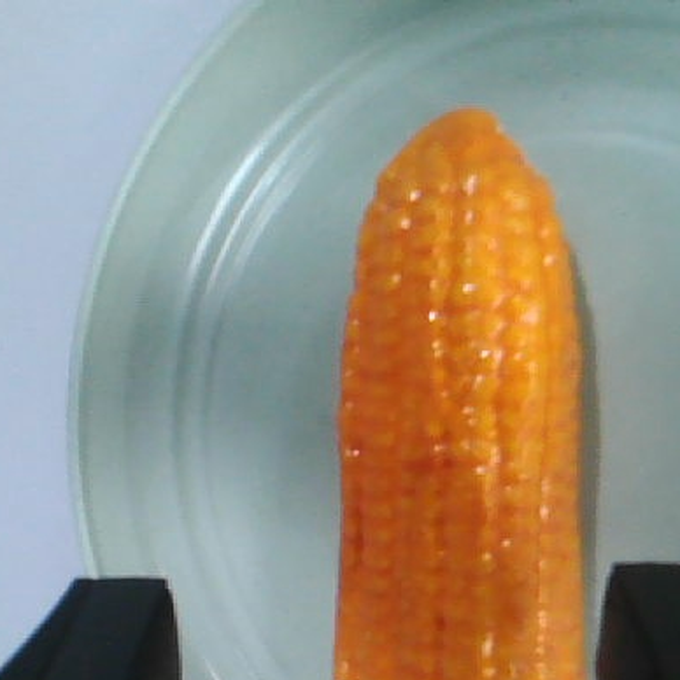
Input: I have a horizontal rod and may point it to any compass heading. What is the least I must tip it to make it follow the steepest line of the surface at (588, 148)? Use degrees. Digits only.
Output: 6
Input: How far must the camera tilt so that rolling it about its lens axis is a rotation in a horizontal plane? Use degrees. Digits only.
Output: 25
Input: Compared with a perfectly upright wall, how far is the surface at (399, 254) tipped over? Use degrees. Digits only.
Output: 73
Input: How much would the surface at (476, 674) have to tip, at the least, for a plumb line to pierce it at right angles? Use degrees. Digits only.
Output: 4
